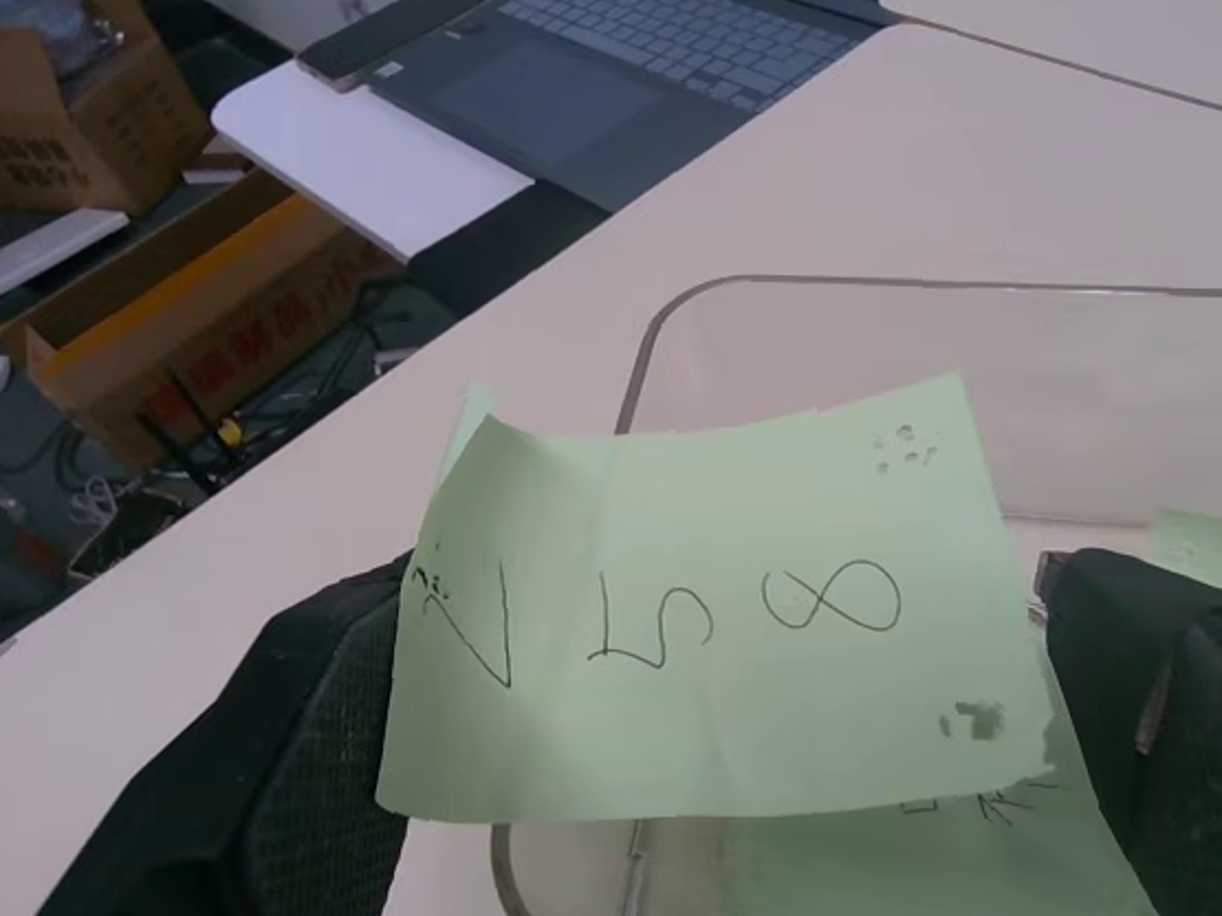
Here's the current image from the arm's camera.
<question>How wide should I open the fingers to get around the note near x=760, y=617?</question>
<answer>around 6.2 cm</answer>
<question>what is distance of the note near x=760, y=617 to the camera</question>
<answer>around 9.5 cm</answer>
